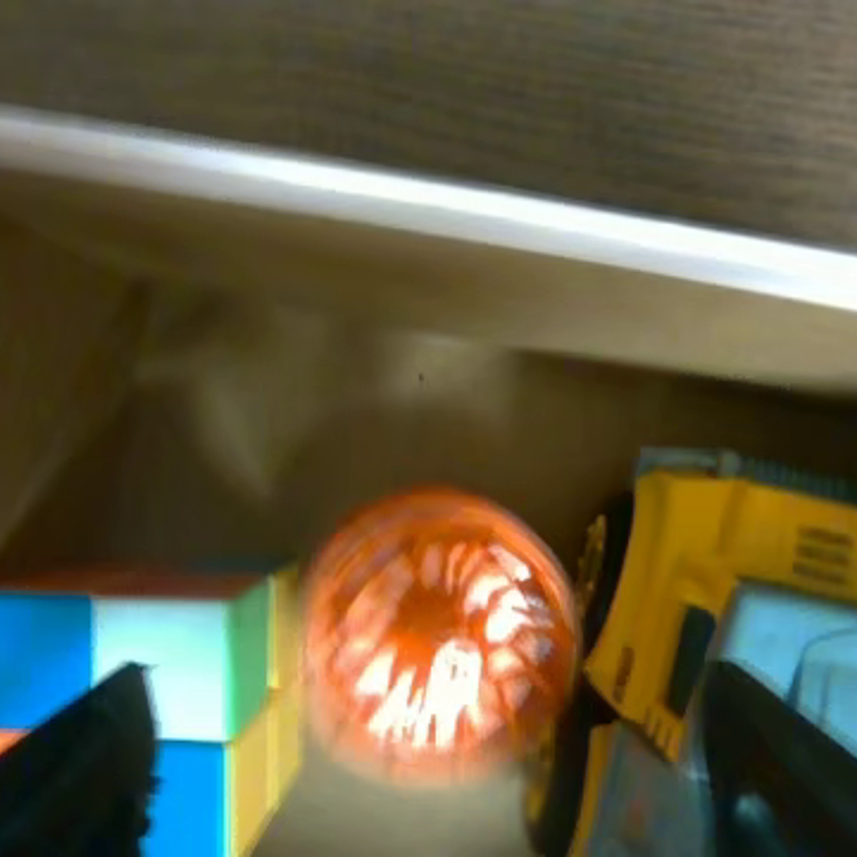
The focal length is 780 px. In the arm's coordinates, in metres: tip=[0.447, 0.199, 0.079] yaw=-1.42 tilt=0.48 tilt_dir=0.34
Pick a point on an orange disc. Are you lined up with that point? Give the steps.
Orange disc: at (441, 608)
Spot straight below the gripper: (432, 623)
Offset right in the picture ≈ 0.001 m
Offset up in the picture ≈ 0.003 m
Picture right, in the arm's axes = (cos(yaw), sin(yaw)) = (cos(-1.42), sin(-1.42)) = (0.150, -0.989)
Picture up, in the arm's axes = (-sin(yaw), cos(yaw)) = (0.989, 0.150)
Move = offset right * picture right + offset up * picture up = 0.001 * (0.150, -0.989) + 0.003 * (0.989, 0.150) = (0.003, -0.001) m
New position = tip + move = (0.447, 0.199) + (0.003, -0.001) = (0.450, 0.198) m
Length of the move = sqrt(0.003^2 + (-0.001)^2) = 0.003 m
Lined up (within 0.02 m)? 0.003 < 0.02, so yes
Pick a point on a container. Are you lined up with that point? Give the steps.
Container: at (86, 343)
Spot straight below the gripper: (432, 623)
Offset right in the picture ≈ -0.077 m
Offset up in the picture ≈ 0.056 m
Picture right, in the arm's axes = (cos(yaw), sin(yaw)) = (cos(-1.42), sin(-1.42)) = (0.150, -0.989)
Picture up, in the arm's axes = (-sin(yaw), cos(yaw)) = (0.989, 0.150)
Move = offset right * picture right + offset up * picture up = -0.077 * (0.150, -0.989) + 0.056 * (0.989, 0.150) = (0.044, 0.085) m
New position = tip + move = (0.447, 0.199) + (0.044, 0.085) = (0.491, 0.284) m
Length of the move = sqrt(0.044^2 + 0.085^2) = 0.096 m
Lined up (within 0.02 m)? 0.096 >= 0.02, so no
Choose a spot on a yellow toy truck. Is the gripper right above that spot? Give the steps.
Yellow toy truck: at (732, 524)
Spot straight below the gripper: (432, 623)
Offset right in the picture ≈ 0.051 m
Offset up in the picture ≈ 0.021 m
Picture right, in the arm's axes = (cos(yaw), sin(yaw)) = (cos(-1.42), sin(-1.42)) = (0.150, -0.989)
Picture up, in the arm's axes = (-sin(yaw), cos(yaw)) = (0.989, 0.150)
Move = offset right * picture right + offset up * picture up = 0.051 * (0.150, -0.989) + 0.021 * (0.989, 0.150) = (0.028, -0.047) m
New position = tip + move = (0.447, 0.199) + (0.028, -0.047) = (0.475, 0.152) m
Length of the move = sqrt(0.028^2 + (-0.047)^2) = 0.055 m
Lined up (within 0.02 m)? 0.055 >= 0.02, so no
